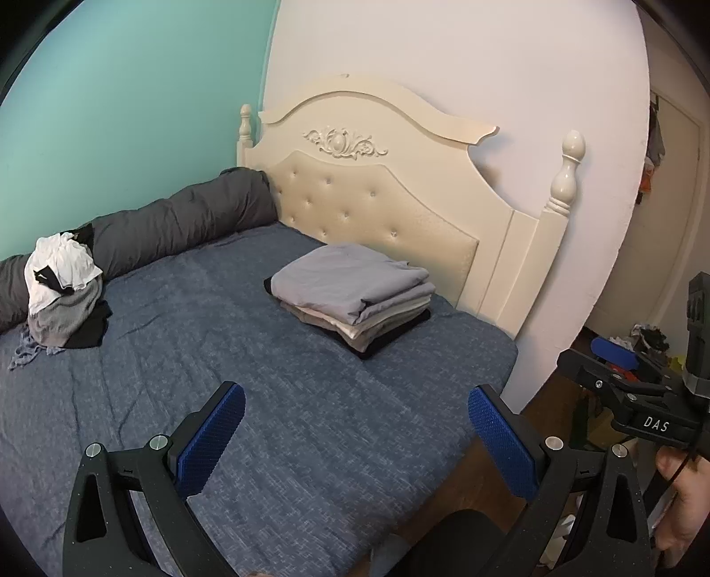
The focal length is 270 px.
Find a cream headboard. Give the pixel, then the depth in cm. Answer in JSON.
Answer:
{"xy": [376, 191], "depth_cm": 76.2}

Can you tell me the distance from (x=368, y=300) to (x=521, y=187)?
512mm

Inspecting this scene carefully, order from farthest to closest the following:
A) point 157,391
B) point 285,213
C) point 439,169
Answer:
1. point 285,213
2. point 439,169
3. point 157,391

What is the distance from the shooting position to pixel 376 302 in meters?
0.51

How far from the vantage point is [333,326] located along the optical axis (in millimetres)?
565

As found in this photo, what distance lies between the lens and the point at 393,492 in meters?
0.35

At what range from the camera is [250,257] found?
89.7 cm

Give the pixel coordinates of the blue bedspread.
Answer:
[222, 377]

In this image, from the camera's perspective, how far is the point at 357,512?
0.32 m

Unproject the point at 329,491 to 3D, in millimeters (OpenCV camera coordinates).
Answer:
(-41, 281, 344)

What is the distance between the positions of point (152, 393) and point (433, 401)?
1.870 feet

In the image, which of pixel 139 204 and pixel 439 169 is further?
pixel 139 204

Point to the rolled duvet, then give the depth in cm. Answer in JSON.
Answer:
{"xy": [177, 221], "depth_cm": 82.8}

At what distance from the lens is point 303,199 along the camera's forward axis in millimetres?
967

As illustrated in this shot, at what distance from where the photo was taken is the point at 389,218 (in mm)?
773

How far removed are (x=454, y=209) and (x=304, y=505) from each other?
0.71 meters

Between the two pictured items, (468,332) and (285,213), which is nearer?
(468,332)

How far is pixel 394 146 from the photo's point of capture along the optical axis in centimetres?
67.1

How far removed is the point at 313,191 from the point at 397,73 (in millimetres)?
517

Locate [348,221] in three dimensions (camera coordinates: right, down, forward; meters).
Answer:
(-0.028, -0.268, 0.875)
